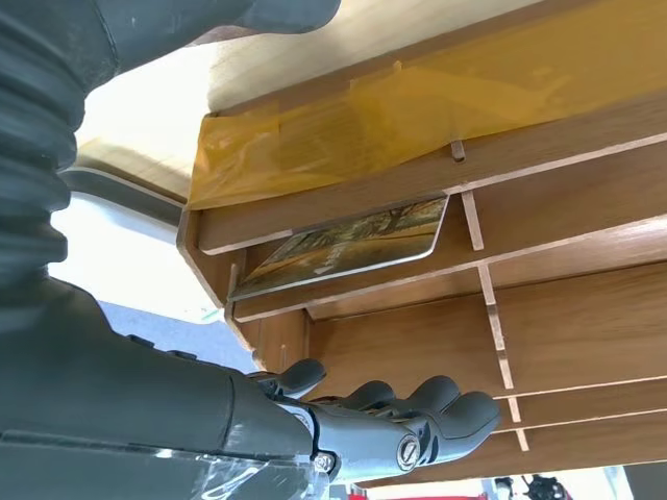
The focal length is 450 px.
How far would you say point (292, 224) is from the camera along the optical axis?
0.157 metres

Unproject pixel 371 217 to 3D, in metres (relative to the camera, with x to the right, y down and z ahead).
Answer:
(0.013, -0.011, 0.147)

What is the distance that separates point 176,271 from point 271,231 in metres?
0.119

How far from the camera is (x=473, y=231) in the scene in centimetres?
14.8

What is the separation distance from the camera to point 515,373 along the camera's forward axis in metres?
0.194

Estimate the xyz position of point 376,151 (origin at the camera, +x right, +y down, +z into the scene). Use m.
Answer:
(0.016, -0.035, 0.160)

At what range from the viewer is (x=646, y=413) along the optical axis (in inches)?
7.38

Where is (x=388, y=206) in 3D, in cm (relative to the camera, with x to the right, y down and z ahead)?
(1.8, -1.4, 14.7)

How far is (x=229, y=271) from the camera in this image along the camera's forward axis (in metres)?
0.190

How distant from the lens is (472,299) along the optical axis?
0.721 feet

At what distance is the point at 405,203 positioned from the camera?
0.145m

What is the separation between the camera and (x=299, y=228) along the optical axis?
0.512 ft

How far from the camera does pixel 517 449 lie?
0.726 ft
